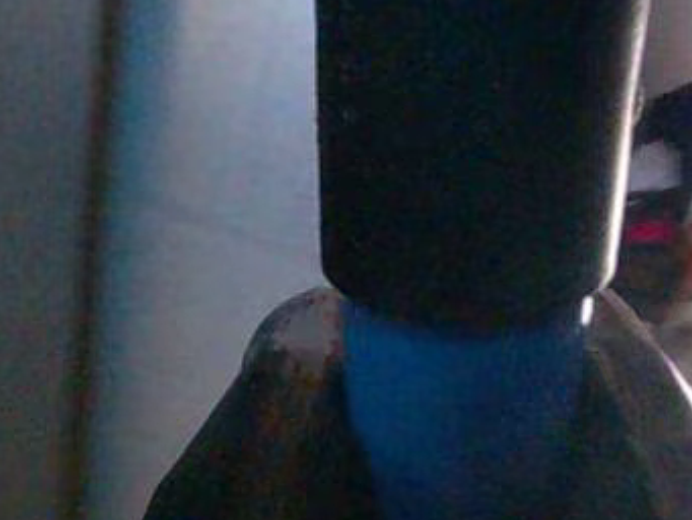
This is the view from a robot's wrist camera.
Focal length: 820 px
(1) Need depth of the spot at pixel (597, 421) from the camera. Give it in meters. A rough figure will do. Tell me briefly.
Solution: Seen from the camera, the spot at pixel (597, 421) lies at a depth of 0.07m.
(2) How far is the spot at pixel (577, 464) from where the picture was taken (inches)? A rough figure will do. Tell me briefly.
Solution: The spot at pixel (577, 464) appears at a camera distance of 3in.
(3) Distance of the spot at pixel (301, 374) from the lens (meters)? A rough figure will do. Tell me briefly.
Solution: The range from the camera to the spot at pixel (301, 374) is 0.07m.
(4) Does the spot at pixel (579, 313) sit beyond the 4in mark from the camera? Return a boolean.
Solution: false
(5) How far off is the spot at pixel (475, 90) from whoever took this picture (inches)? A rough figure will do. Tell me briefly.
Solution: Seen from the camera, the spot at pixel (475, 90) lies at a depth of 2in.
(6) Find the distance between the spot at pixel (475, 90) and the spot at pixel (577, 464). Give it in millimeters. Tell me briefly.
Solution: Straight-line distance, the spot at pixel (475, 90) to the spot at pixel (577, 464): 34mm.
